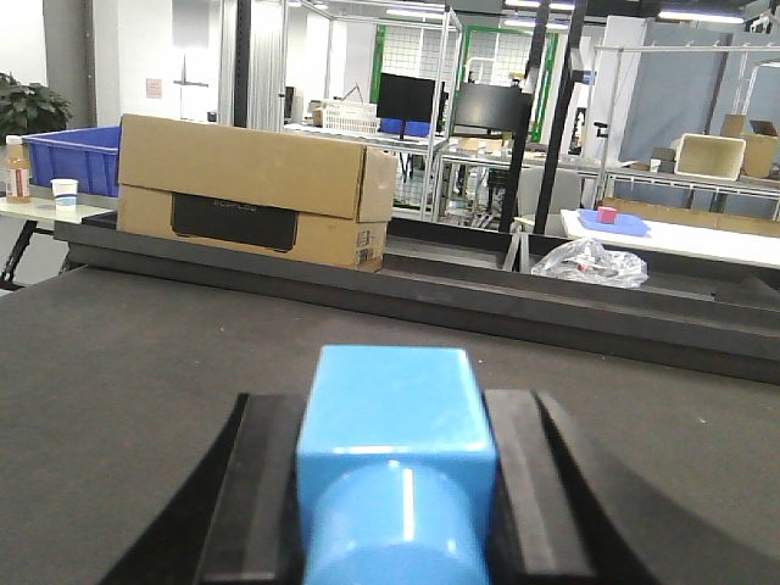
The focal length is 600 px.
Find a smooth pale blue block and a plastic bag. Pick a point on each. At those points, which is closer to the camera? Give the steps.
Smooth pale blue block: at (396, 450), depth ≈ 8.8 cm
Plastic bag: at (580, 261), depth ≈ 162.2 cm
Comparison: 8.8 < 162.2
Closer: smooth pale blue block
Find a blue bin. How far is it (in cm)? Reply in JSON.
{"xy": [85, 155], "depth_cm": 170.2}
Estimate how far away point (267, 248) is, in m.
1.074
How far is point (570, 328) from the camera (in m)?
0.967
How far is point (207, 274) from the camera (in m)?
1.093
